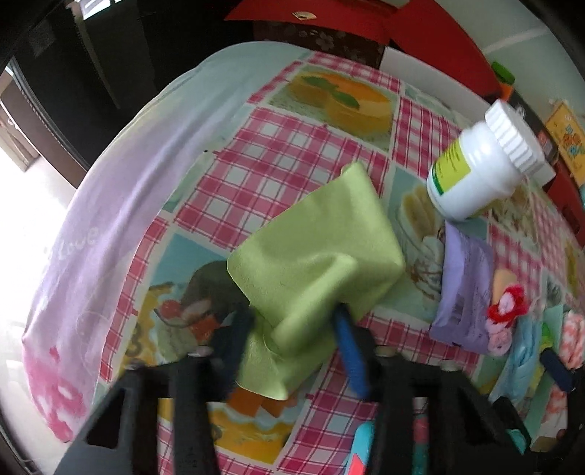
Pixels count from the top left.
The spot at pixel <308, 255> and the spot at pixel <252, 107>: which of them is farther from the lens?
The spot at pixel <252, 107>
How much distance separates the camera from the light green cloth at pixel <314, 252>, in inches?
~4.8 inches
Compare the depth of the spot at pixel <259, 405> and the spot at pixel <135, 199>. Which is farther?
The spot at pixel <135, 199>
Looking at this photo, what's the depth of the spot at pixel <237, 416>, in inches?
~3.5 inches
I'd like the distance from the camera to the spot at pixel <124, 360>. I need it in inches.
~3.5 inches
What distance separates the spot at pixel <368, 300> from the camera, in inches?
~4.7 inches
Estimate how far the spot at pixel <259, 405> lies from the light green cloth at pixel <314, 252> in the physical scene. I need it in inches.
~3.5 inches
